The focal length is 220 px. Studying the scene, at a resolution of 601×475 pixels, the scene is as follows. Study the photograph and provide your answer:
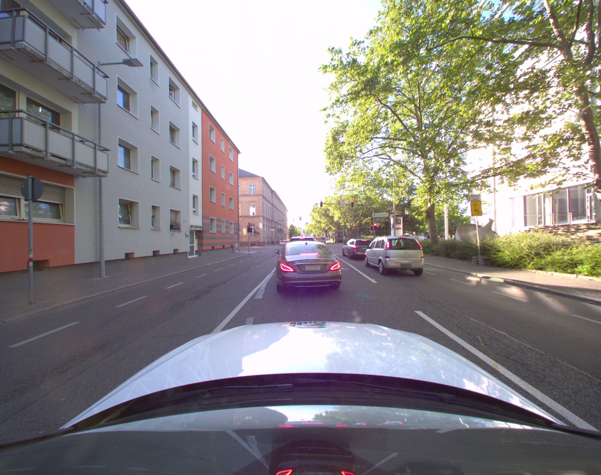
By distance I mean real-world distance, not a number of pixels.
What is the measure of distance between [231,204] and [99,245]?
56.5 feet

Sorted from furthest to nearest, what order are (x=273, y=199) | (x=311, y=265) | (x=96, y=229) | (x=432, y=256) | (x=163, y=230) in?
(x=273, y=199), (x=432, y=256), (x=163, y=230), (x=96, y=229), (x=311, y=265)

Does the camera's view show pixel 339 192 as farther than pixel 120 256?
Yes

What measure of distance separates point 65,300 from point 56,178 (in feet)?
14.7

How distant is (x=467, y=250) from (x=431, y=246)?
163 inches

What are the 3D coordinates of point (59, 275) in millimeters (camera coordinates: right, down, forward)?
(-8580, 1345, 7865)

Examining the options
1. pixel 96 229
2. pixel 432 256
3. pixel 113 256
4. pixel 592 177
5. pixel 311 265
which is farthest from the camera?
pixel 432 256

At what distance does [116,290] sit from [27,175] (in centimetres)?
428

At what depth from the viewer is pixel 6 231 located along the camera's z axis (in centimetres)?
636

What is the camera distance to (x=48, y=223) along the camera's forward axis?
7.39m

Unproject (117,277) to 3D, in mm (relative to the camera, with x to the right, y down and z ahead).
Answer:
(-7643, 1676, 9205)

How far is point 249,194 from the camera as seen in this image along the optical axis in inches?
1765

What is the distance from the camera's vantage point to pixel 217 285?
25.4 ft

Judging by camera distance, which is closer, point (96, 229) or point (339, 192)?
point (96, 229)

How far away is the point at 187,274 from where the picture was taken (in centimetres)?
1064

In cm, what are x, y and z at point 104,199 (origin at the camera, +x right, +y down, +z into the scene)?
(-842, -154, 949)

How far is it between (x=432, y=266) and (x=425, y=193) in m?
5.35

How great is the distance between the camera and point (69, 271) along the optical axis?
819 cm

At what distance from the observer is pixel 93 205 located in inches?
353

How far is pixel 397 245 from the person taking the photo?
31.3 ft

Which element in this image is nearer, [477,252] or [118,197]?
[118,197]

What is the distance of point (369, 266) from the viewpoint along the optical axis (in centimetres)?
1180

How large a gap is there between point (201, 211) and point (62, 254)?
35.4ft
